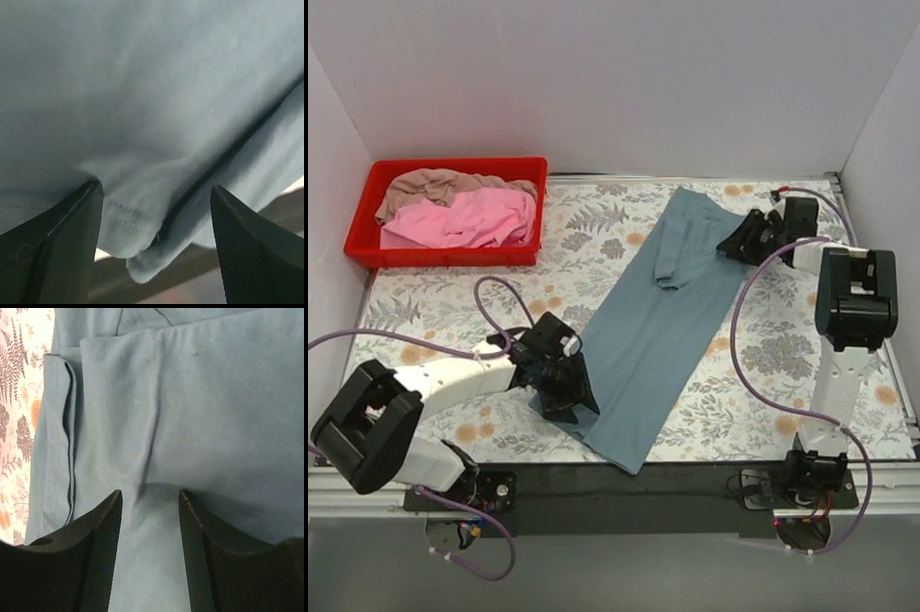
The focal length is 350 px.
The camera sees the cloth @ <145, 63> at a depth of 0.117 metres.
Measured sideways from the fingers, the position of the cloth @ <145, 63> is 0.002 metres left.
